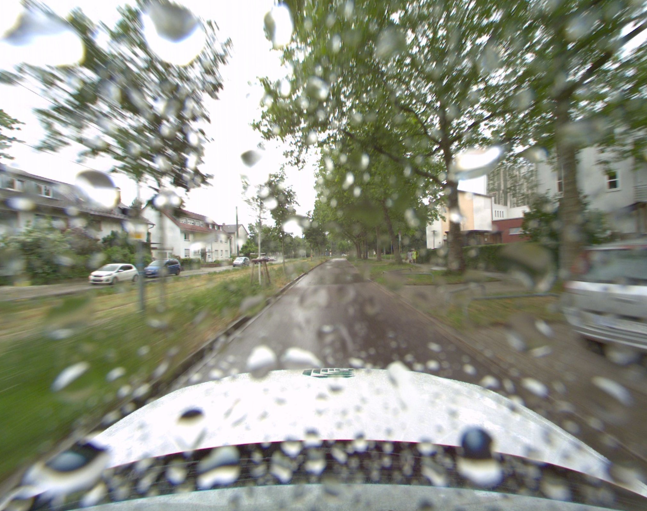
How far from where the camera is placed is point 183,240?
50.7m

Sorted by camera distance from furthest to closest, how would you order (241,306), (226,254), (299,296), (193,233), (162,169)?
(226,254), (193,233), (299,296), (241,306), (162,169)

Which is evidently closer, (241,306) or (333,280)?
(241,306)

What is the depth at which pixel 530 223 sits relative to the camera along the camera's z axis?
2052 cm

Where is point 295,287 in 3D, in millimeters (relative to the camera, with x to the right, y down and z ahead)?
(-1248, 1440, 14017)

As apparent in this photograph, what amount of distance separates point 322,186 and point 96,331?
78.1ft

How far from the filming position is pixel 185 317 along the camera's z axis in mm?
7016

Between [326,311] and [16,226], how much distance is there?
2924 cm

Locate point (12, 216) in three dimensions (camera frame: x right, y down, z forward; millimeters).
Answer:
(-24296, -2979, 24373)

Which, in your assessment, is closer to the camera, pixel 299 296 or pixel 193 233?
pixel 299 296

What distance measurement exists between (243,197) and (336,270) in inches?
626

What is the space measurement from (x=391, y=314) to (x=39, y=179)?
4017 cm

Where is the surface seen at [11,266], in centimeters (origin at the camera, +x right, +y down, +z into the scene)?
(-2080, 73, 2089)

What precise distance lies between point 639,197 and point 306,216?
1221 inches

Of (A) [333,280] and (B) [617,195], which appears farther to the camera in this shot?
(B) [617,195]

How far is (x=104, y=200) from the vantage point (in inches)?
1510

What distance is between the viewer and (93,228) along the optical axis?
30510mm

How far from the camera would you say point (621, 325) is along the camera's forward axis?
3.46m

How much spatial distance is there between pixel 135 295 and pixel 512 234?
35.3 metres

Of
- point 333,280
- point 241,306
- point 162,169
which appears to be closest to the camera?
point 162,169

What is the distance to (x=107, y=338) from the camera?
4383mm

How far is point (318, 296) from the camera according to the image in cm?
1143

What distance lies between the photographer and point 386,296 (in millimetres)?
10707
